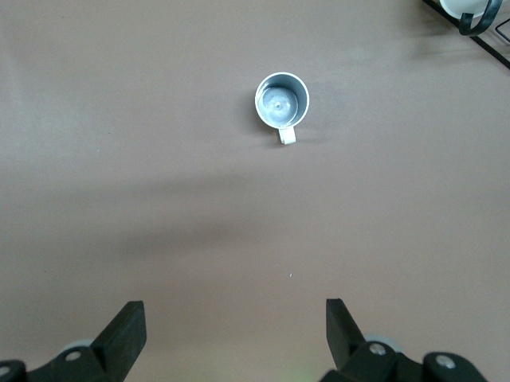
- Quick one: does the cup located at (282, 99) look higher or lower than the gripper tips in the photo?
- higher
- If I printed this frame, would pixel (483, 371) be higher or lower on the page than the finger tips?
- lower
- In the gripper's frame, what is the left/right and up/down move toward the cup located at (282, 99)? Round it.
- right 6 cm and up 18 cm
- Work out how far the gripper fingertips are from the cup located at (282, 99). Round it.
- ~44 cm
